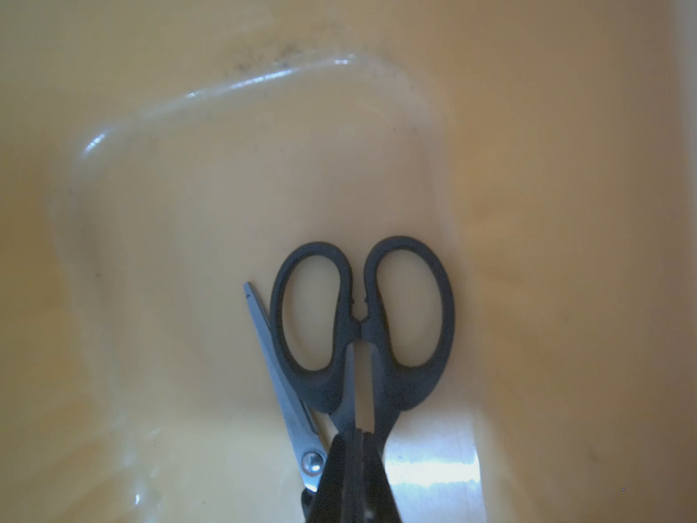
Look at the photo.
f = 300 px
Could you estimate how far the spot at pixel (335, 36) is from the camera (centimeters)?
8.6cm
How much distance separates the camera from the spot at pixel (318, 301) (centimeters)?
10.3cm
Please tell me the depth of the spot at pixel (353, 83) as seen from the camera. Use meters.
0.090m
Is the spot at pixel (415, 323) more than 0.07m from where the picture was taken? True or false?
true
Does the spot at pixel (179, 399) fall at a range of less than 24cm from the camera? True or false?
true
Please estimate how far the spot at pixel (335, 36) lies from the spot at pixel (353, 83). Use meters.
0.012m
